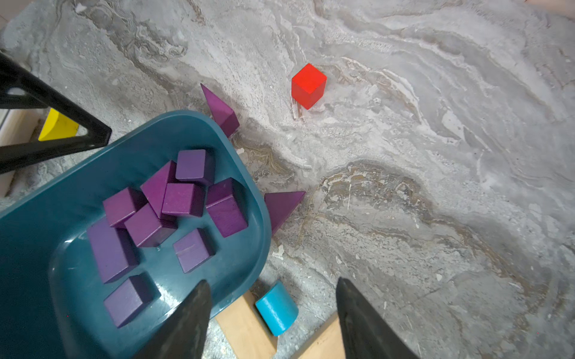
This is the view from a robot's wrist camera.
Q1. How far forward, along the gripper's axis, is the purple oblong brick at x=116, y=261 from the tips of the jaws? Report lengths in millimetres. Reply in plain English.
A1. Depth-wise, along the approach, the purple oblong brick at x=116, y=261 lies in front of the fingers by 86 millimetres.

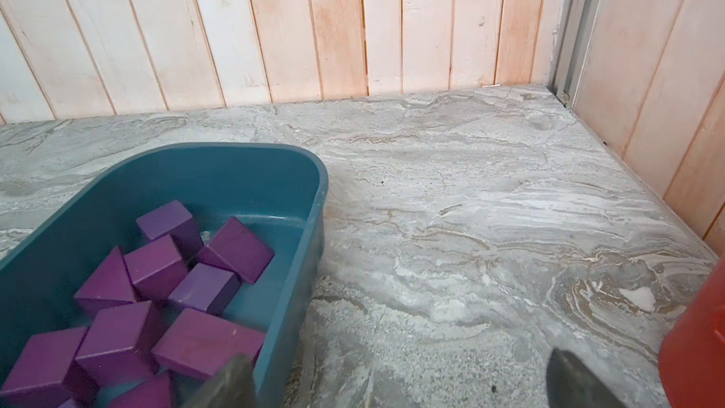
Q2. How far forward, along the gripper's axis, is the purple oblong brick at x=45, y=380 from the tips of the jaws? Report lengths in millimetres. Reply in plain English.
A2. Depth-wise, along the approach, the purple oblong brick at x=45, y=380 lies in front of the fingers by 62 millimetres.

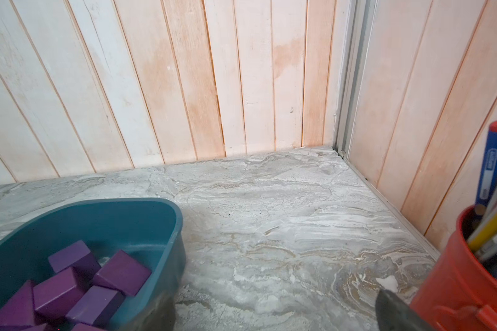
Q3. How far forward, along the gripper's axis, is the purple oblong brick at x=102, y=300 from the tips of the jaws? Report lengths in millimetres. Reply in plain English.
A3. Depth-wise, along the approach, the purple oblong brick at x=102, y=300 lies in front of the fingers by 73 millimetres.

